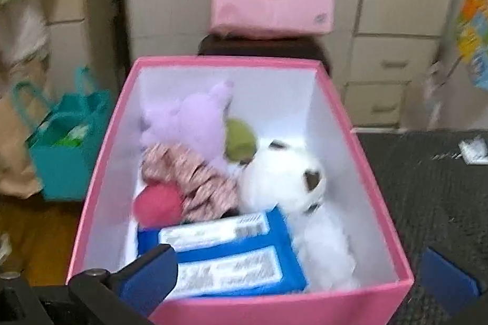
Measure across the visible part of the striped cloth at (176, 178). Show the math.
True span ≈ 9.1 cm
Edge pixels: (143, 156), (229, 215)
Apparent span = √((229 - 143)² + (215 - 156)²) = 104 px
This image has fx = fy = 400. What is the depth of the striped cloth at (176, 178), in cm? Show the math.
Depth = focal length × true span / apparent span = 400 × 9.1 / 104 = 35.0 cm
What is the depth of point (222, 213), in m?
0.333
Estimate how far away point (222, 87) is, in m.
0.420
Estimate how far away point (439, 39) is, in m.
1.307
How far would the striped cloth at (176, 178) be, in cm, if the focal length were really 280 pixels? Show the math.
Depth = focal length × true span / apparent span = 280 × 9.1 / 104 = 24.5 cm
